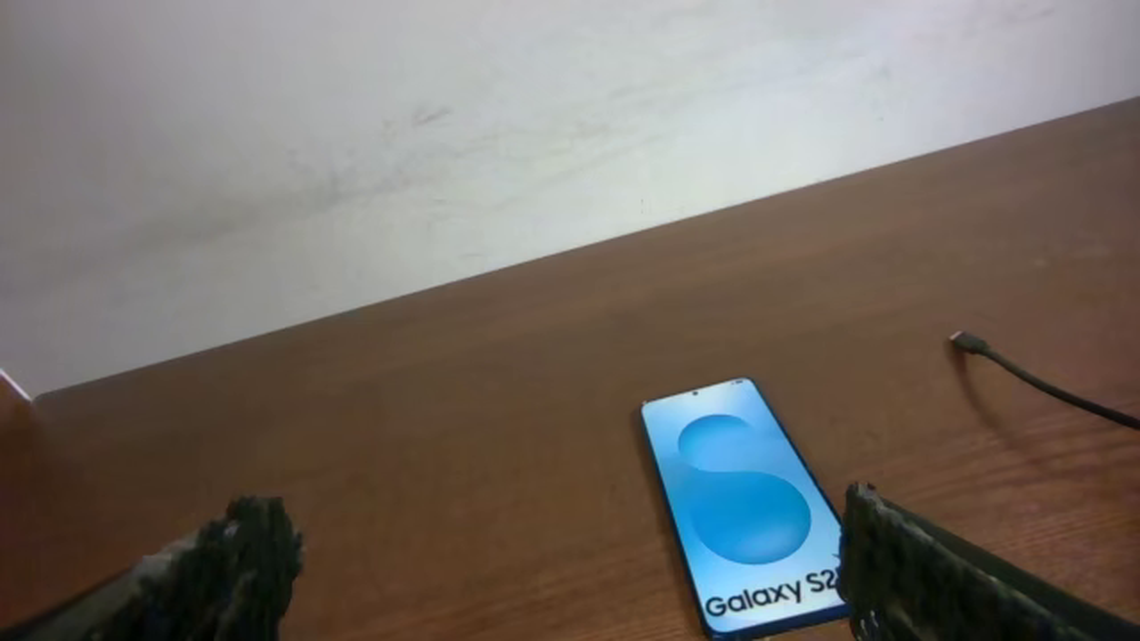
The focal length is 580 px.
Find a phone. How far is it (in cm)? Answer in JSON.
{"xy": [750, 508], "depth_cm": 28.6}
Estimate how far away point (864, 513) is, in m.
0.090
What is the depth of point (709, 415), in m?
0.345
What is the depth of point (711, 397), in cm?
35.9
